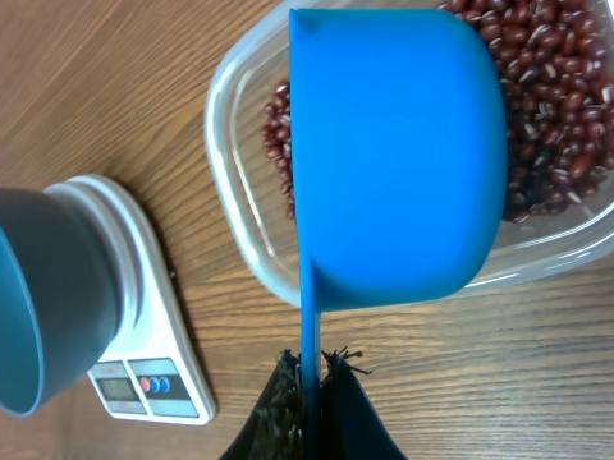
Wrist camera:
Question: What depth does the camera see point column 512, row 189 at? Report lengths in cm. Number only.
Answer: 14.7

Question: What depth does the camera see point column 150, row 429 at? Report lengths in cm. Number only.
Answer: 40.5

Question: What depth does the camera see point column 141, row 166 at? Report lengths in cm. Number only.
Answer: 33.3

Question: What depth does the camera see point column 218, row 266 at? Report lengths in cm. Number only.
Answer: 30.5

